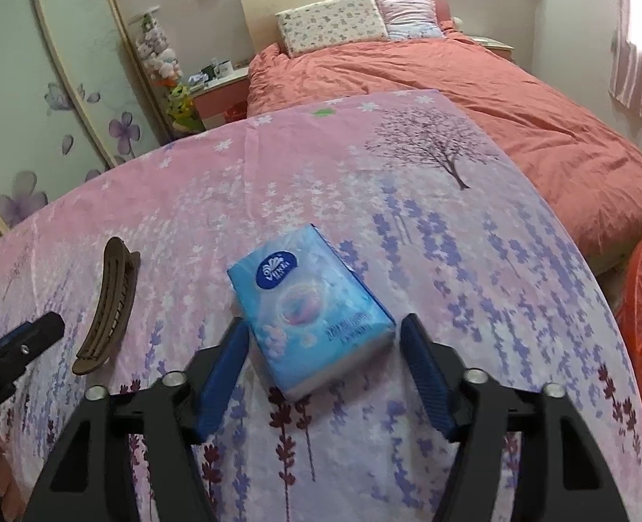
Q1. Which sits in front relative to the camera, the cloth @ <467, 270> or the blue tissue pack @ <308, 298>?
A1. The blue tissue pack.

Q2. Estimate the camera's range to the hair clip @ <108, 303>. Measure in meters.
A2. ~0.157 meters.

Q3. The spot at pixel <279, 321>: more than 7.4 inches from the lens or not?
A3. No.

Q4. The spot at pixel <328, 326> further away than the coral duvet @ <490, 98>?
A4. No.

